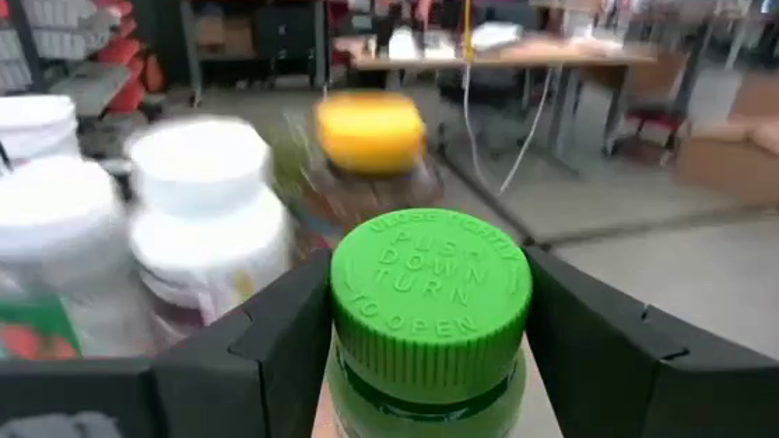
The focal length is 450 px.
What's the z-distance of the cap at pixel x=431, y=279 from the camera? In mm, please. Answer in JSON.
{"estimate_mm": 93}
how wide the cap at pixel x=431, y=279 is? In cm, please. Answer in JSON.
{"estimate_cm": 3.7}
